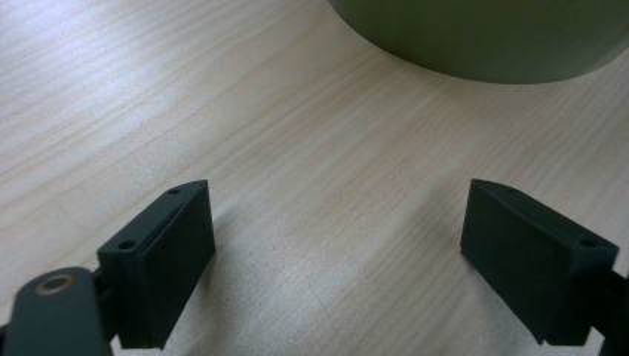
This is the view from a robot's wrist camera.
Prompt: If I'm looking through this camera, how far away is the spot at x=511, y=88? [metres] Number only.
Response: 0.138

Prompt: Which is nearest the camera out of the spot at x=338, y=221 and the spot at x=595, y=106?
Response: spot at x=338, y=221

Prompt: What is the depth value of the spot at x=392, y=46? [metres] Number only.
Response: 0.142

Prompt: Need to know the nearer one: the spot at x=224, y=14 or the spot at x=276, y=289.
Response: spot at x=276, y=289

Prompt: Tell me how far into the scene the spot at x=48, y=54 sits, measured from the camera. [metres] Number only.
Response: 0.142

